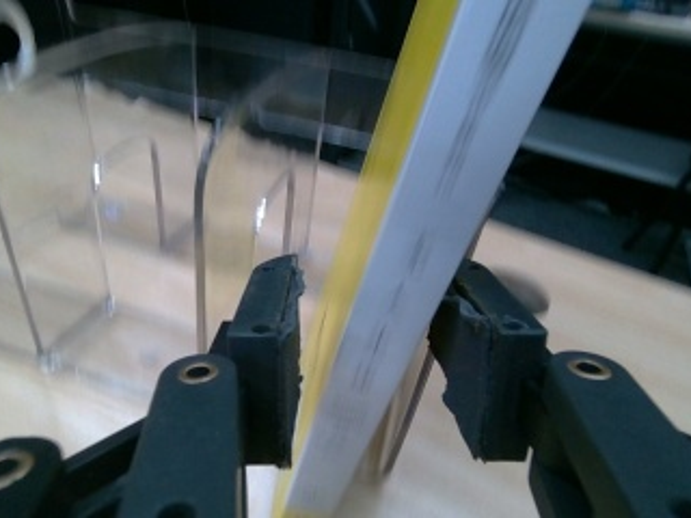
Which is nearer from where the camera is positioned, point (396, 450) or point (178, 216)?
point (396, 450)

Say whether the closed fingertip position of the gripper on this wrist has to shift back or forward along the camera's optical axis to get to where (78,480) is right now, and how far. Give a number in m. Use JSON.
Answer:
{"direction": "back", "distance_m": 0.057}

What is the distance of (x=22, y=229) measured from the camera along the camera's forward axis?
285 mm

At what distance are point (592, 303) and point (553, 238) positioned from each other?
4.863ft

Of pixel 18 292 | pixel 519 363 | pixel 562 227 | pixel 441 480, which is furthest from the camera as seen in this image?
pixel 562 227

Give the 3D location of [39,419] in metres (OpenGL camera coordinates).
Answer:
(-0.126, -0.067, -0.188)

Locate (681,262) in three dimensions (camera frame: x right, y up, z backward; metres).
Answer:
(1.133, -0.011, -1.619)

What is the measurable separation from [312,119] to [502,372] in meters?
0.212

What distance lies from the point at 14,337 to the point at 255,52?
0.612ft

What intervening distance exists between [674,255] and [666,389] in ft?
5.527

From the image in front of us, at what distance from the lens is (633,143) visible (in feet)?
5.280

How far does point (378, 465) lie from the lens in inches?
7.56

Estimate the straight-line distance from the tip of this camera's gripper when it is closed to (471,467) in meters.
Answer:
0.129

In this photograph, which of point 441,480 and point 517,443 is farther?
point 441,480

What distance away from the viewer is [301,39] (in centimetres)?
140.1

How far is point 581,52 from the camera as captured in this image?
63.27 inches

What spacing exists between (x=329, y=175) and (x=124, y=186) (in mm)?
167

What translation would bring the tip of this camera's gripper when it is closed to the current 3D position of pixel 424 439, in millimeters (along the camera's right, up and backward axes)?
(30, -73, -95)

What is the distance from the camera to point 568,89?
1.684 meters

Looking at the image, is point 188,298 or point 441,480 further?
point 188,298

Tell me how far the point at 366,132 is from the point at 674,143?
1.726m

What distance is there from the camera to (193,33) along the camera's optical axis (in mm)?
247

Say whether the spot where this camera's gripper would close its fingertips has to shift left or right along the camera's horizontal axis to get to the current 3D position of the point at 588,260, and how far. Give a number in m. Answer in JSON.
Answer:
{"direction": "right", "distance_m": 0.175}

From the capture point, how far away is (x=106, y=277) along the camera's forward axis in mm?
263

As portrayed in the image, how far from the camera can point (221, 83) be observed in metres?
0.258

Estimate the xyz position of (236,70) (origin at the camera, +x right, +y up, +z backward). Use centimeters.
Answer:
(-5.9, 10.2, -25.1)

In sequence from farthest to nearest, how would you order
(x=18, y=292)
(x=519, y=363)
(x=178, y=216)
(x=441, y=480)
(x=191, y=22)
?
(x=191, y=22)
(x=178, y=216)
(x=18, y=292)
(x=441, y=480)
(x=519, y=363)
